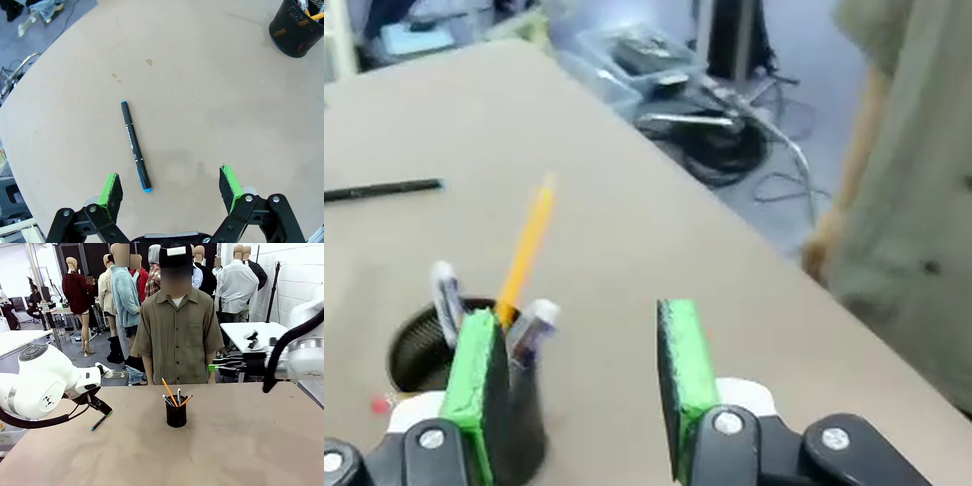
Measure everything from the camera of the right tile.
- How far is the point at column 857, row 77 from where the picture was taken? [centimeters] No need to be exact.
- approx. 269 cm
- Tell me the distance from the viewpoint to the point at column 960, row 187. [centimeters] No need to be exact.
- approx. 54 cm
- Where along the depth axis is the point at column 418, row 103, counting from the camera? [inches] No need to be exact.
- approx. 28 in
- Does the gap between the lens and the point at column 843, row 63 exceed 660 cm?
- no
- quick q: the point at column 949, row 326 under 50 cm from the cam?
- no
